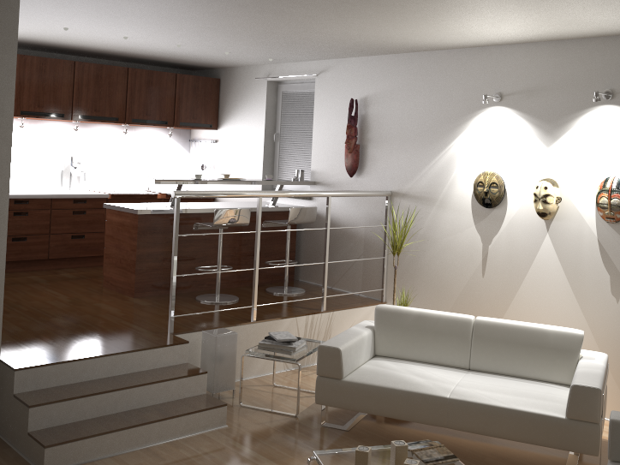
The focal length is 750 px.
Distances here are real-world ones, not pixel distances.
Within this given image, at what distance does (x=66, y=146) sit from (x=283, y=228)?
2.80 meters

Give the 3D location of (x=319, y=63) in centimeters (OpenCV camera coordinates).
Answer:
(10, -178, 777)

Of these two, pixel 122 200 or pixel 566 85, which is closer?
pixel 566 85

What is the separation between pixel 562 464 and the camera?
4.74m

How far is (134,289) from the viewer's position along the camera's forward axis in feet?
22.6

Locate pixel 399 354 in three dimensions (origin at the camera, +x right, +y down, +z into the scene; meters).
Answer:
(0.64, 0.86, 5.45)

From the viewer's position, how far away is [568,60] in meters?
5.59

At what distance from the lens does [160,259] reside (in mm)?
7006

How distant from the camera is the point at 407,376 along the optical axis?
5.03 m

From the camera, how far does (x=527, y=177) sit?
5928mm

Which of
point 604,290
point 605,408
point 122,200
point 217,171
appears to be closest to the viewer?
point 605,408

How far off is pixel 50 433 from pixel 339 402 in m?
1.74

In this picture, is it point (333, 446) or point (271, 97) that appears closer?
point (333, 446)

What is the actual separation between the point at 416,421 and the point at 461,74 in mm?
3049

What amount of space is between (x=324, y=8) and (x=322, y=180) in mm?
3055

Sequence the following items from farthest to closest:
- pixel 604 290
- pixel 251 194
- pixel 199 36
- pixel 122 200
pixel 122 200
pixel 199 36
pixel 251 194
pixel 604 290

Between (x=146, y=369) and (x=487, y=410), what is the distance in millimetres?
2284

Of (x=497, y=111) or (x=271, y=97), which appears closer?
(x=497, y=111)

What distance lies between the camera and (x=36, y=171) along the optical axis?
8.49 m

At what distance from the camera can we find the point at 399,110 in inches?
273

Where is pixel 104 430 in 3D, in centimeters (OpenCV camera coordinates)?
(-120, 114, 462)

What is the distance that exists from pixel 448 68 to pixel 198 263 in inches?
117

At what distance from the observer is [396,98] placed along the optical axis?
22.9 feet
